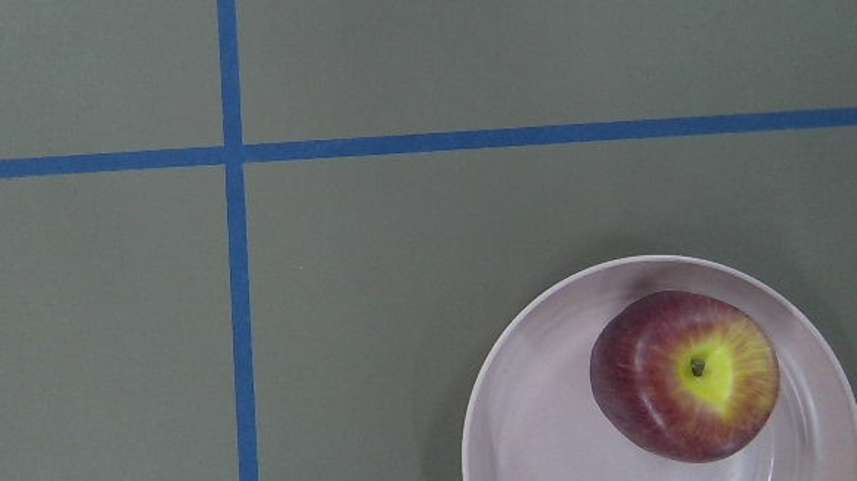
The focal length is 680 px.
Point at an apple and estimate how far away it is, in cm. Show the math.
Pixel: (685, 369)
Endpoints: (656, 452), (712, 298)
Apparent span = sqrt((712 - 656)^2 + (452 - 298)^2) = 164 px
Real span ≈ 7.4 cm
Depth = focal length * real span / apparent span = 680 * 7.4 / 164 = 30.7 cm
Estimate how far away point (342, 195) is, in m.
0.38
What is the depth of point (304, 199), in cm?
37.7
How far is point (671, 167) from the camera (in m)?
0.38
